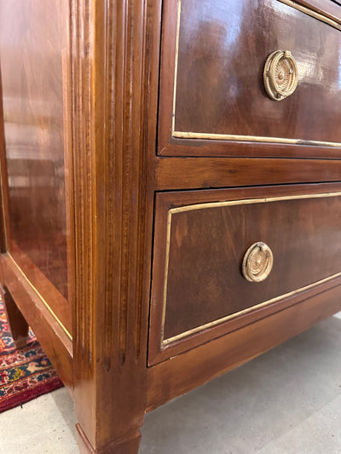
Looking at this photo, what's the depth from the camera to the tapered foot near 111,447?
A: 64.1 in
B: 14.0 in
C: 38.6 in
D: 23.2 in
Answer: D: 23.2 in
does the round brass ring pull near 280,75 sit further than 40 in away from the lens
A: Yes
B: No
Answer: B: No
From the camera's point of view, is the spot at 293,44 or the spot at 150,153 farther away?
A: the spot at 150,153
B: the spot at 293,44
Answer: B: the spot at 293,44
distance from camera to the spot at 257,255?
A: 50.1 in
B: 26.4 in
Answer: B: 26.4 in
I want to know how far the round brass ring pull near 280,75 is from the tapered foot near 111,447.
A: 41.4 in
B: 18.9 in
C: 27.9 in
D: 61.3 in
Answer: B: 18.9 in
